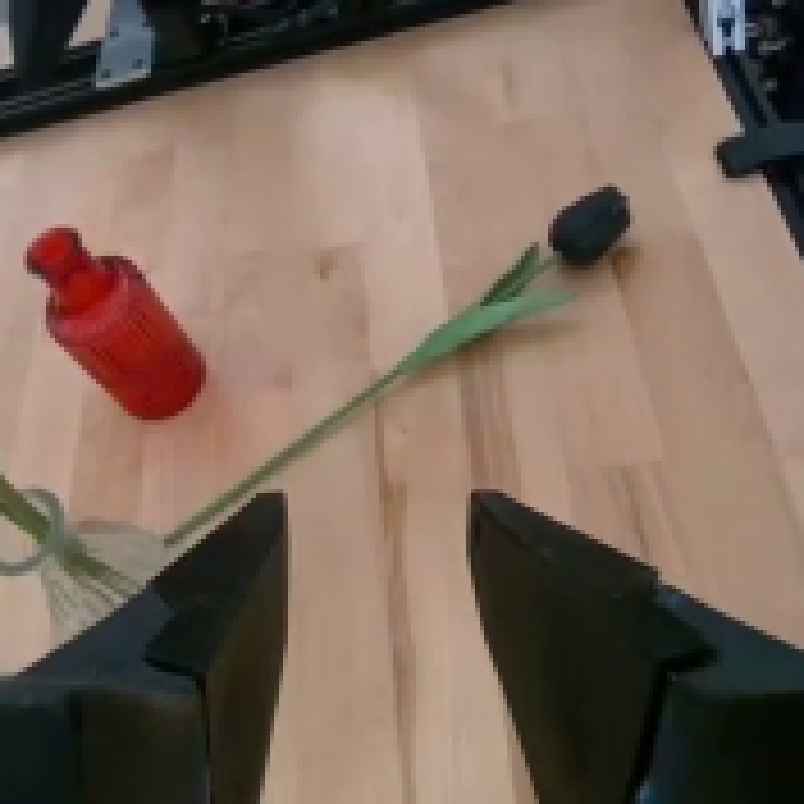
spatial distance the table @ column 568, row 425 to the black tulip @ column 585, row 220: 11.3 cm.
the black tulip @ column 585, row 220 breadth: 3.2 cm.
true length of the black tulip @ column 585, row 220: 4.4 cm.
